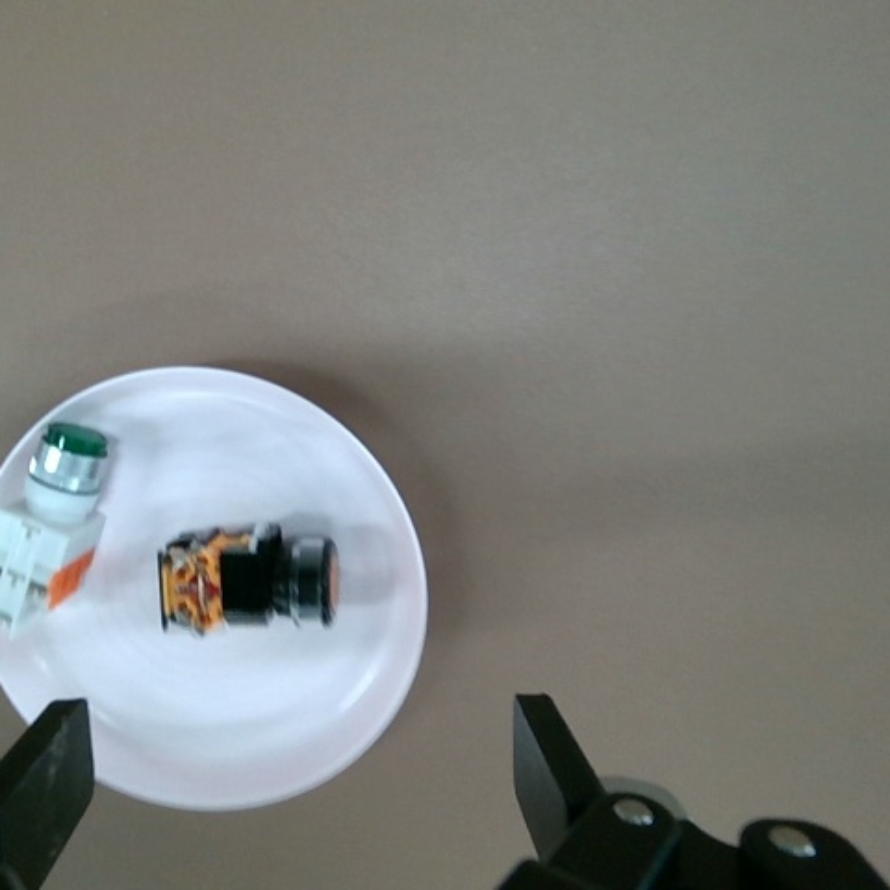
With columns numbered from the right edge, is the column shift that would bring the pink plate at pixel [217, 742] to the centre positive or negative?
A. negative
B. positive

A

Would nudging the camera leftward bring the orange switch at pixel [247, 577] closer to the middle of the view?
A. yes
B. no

A

